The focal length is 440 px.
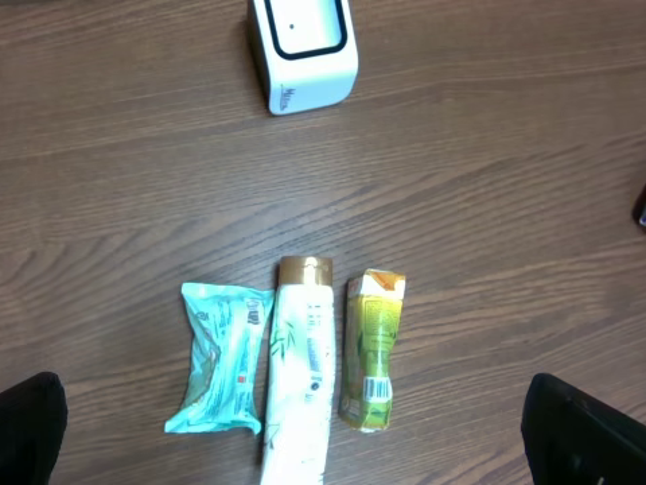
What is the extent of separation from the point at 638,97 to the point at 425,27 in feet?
0.93

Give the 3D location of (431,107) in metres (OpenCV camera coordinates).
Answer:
(0.120, -0.151, 0.500)

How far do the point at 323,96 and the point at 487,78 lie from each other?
210 millimetres

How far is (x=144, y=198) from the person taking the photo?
1.340 feet

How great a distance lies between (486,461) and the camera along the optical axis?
0.43 metres

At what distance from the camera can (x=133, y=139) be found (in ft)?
1.37

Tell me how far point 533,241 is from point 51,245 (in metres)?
0.49

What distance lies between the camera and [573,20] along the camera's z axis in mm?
571

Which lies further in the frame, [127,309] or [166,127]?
[166,127]

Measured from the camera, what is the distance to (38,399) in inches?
3.18

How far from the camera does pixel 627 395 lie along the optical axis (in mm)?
480

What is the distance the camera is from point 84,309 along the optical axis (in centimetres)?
37.6

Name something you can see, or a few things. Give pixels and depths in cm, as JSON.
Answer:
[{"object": "white tube", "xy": [302, 371], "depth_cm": 36.8}, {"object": "green sachet", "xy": [373, 352], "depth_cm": 36.8}, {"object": "teal packet", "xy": [218, 357], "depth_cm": 36.7}]

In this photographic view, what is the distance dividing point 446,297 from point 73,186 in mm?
383

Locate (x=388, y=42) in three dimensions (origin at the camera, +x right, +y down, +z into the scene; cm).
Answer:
(7.3, -22.8, 50.4)

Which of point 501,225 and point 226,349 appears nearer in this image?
point 226,349

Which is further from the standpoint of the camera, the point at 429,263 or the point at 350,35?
the point at 429,263

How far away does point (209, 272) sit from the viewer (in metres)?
0.41
